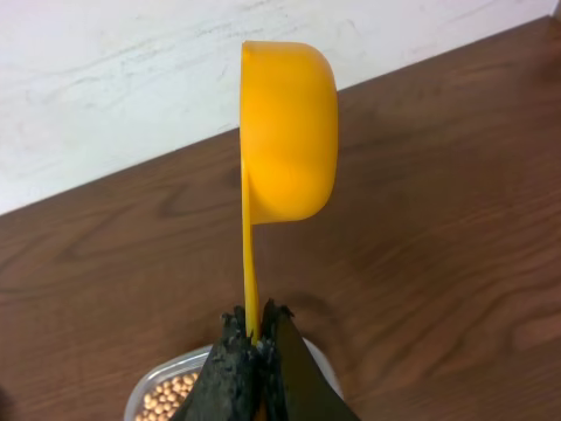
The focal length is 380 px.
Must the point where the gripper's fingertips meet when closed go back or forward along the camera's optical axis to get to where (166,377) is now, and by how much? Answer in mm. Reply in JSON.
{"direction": "forward", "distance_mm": 193}

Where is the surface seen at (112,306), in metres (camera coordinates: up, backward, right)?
(-0.106, -0.400, -0.184)

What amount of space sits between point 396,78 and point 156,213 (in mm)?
369

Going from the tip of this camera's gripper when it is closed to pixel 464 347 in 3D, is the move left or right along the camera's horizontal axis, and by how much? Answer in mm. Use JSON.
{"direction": "right", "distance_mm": 168}

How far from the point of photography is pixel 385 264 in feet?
1.29

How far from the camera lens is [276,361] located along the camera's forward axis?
6.9 centimetres

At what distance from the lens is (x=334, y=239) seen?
41.3cm

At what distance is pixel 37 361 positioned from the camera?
1.241 ft

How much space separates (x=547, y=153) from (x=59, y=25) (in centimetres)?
52.4

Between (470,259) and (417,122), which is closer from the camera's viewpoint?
(470,259)

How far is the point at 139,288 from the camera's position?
0.41m

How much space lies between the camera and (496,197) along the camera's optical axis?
1.388 feet

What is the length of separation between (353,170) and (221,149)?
0.563ft

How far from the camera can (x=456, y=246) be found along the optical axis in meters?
0.40

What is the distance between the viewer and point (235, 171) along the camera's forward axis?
0.47m

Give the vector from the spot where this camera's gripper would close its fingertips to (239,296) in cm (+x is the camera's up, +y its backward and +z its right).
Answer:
(-5.4, -29.2, -3.4)

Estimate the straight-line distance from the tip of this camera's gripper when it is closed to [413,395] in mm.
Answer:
287

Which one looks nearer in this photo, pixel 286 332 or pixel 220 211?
pixel 286 332

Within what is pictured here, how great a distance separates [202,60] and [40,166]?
0.25m

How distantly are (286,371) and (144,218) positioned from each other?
426 mm

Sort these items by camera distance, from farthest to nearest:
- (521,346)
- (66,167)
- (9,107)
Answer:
(66,167), (9,107), (521,346)

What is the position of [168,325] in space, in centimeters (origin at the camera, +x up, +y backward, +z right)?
(-11.8, -38.0, -11.5)

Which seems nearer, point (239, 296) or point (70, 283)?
point (239, 296)

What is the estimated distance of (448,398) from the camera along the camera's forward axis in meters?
0.32

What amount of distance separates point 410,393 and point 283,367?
1.014ft

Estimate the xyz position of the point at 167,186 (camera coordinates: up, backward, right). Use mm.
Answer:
(31, -478, -146)

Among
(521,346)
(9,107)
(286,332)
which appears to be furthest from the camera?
(9,107)
